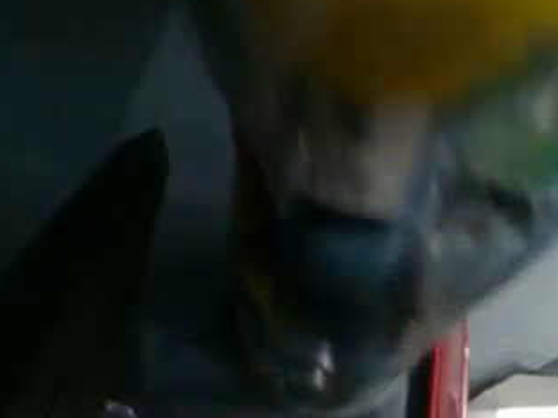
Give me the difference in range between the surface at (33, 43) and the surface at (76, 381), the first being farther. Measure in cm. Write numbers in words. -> twenty centimetres
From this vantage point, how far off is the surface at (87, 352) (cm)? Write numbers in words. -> nine centimetres
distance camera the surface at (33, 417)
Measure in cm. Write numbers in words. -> eight centimetres
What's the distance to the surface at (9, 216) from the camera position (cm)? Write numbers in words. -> twenty-five centimetres
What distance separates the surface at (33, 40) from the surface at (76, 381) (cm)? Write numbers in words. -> twenty-four centimetres
